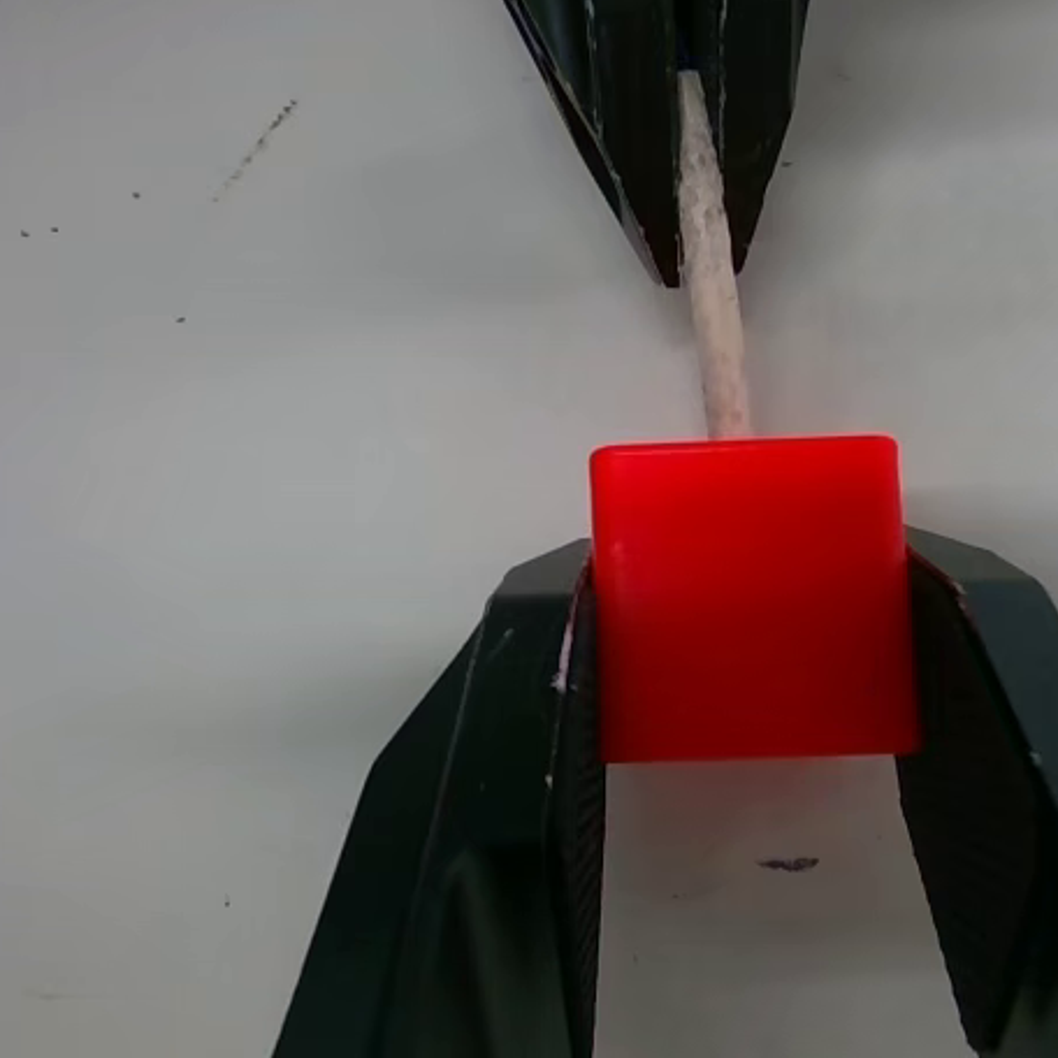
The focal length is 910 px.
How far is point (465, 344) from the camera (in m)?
0.111
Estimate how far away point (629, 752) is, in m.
0.079
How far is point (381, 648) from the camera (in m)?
0.102
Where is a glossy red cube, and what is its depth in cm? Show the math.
Pixel: (750, 602)
Opposite edges: (746, 438), (760, 756)
Apparent span = √((760 − 746)² + (756 − 438)²) = 318 px
Physical span ≈ 2.8 cm
Depth = focal length × physical span ÷ apparent span = 910 × 2.8 ÷ 318 = 8.0 cm
